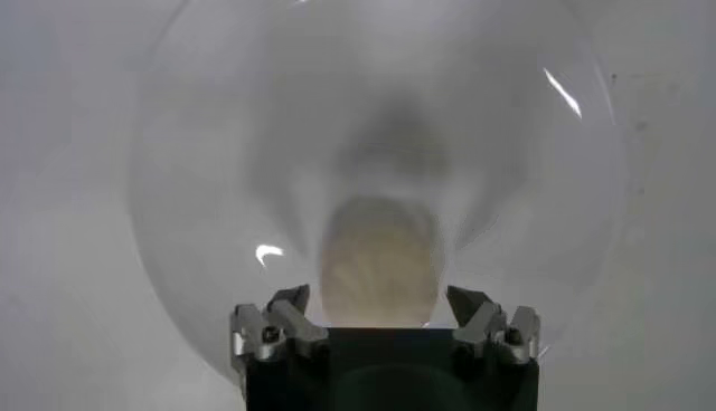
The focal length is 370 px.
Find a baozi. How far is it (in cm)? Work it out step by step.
Location: (378, 259)
Endpoints: (320, 261), (443, 261)
Span in pixels = 443 - 320 = 123 px
Physical span ~ 8.8 cm
Distance from the camera = focal length * physical span / span in pixels = 370 * 8.8 / 123 = 26.5 cm
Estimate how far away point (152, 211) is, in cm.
23.5
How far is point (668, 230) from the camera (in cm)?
28.0
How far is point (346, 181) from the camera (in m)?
0.260
